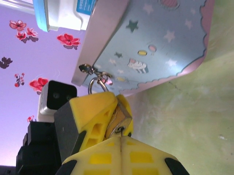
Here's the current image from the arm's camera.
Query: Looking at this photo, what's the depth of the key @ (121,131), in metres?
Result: 0.120
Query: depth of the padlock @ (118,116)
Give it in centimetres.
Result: 11.4
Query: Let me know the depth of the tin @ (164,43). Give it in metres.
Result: 0.096
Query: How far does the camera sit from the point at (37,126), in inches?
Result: 5.6
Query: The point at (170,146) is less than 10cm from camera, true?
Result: no
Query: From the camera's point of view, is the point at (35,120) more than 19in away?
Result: yes
